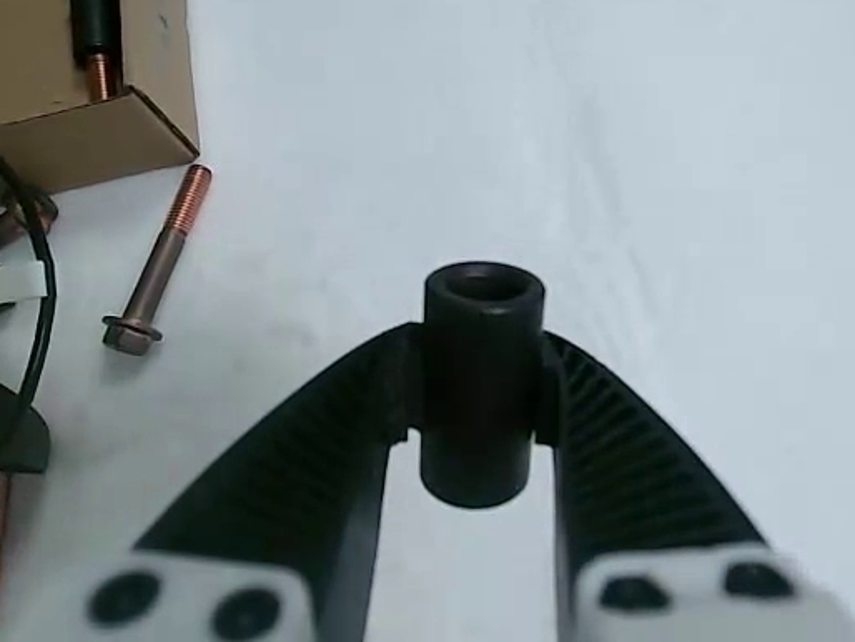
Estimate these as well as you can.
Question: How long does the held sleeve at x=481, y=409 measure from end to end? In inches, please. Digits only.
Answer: 1.7

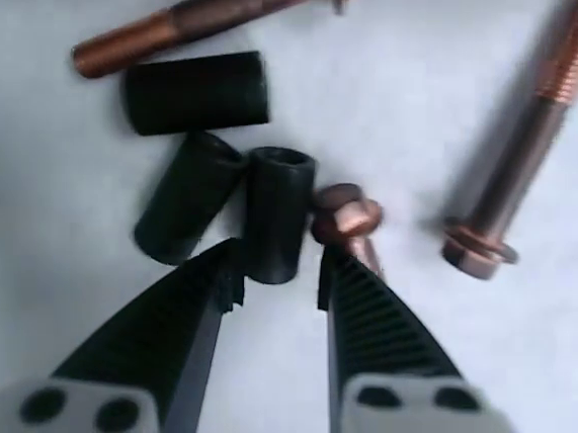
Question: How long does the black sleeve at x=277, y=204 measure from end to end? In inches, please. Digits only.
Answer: 1.6

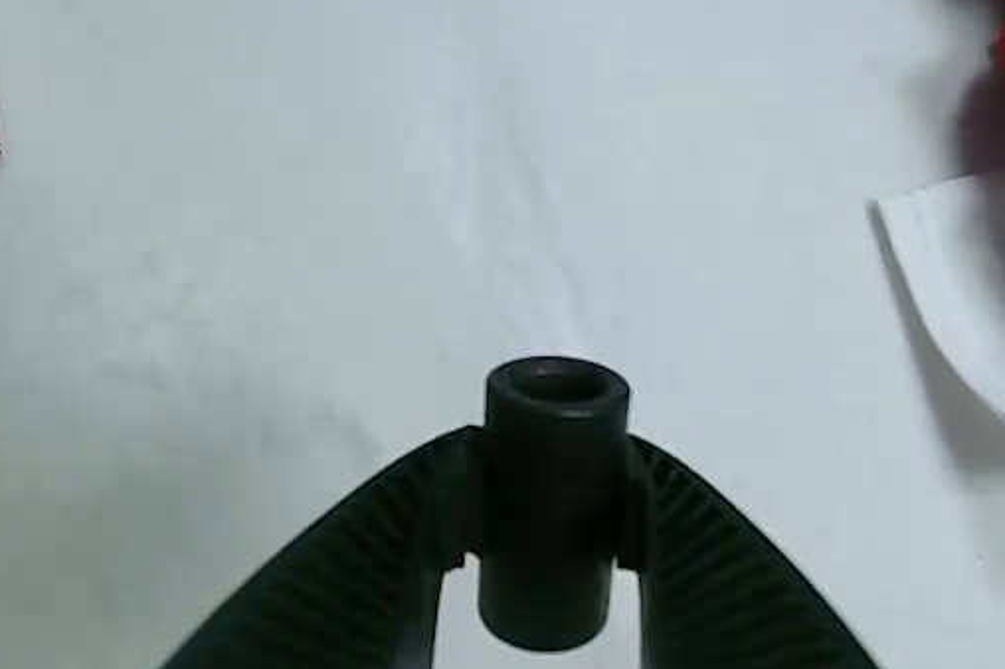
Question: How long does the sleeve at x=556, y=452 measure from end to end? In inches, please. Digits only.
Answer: 1.8

